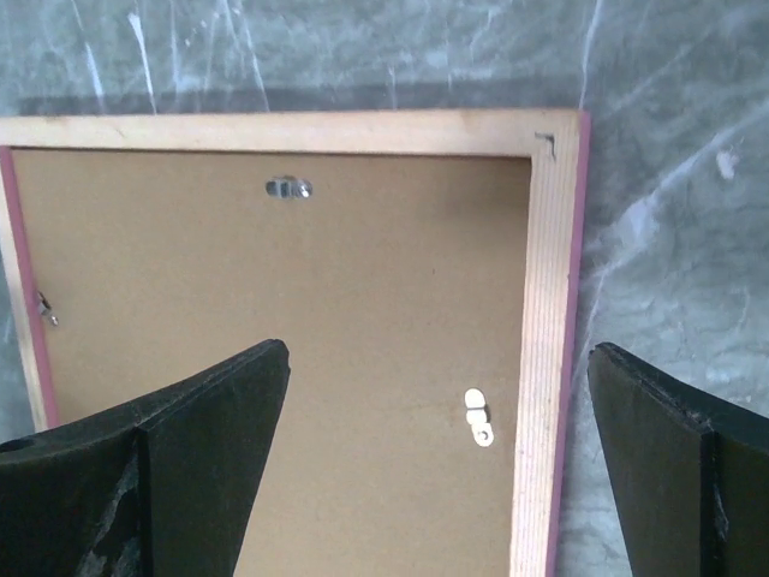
From the look of it, the brown backing board near x=191, y=267 is 27.4 centimetres from the camera.
The off-center distance of the small metal clip near x=42, y=301 from the gripper centerline is 26.6 centimetres left.
The lateral shift required before the jaws line up with the brown backing board near x=191, y=267 is 13.5 centimetres left.
